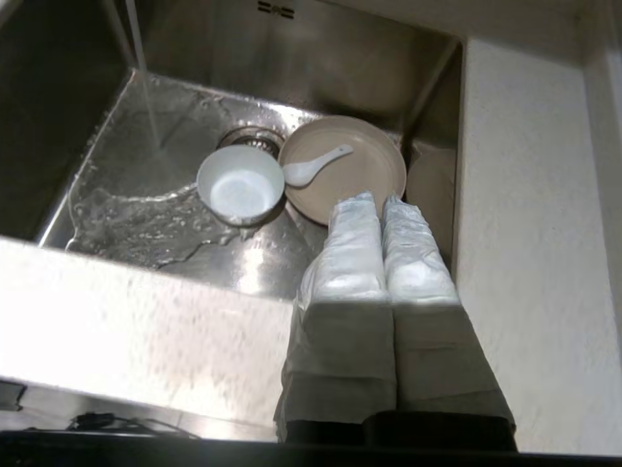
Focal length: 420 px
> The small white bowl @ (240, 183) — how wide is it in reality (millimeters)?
123
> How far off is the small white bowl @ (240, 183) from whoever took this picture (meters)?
0.632
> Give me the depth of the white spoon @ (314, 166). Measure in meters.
0.664
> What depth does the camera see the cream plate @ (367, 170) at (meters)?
0.679
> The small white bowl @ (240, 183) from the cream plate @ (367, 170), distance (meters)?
0.203
